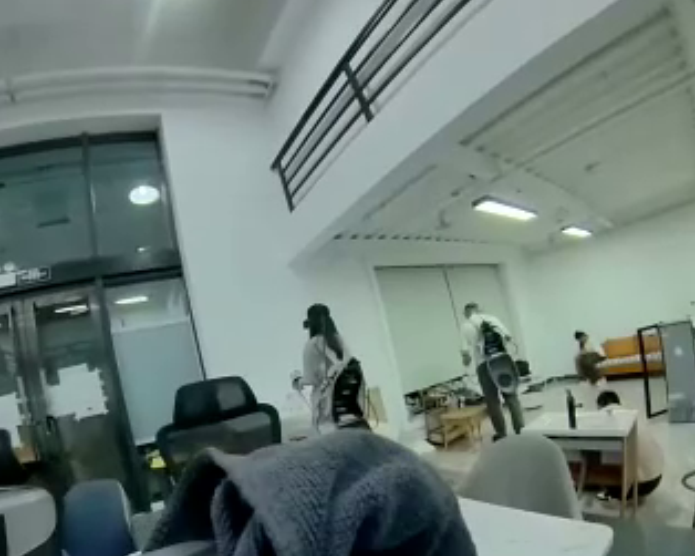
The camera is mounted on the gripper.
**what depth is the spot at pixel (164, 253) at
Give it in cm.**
335 centimeters

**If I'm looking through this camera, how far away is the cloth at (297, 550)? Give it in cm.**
6 centimeters

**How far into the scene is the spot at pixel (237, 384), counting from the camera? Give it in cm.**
126 centimeters

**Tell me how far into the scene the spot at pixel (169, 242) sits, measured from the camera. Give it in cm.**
348 centimeters

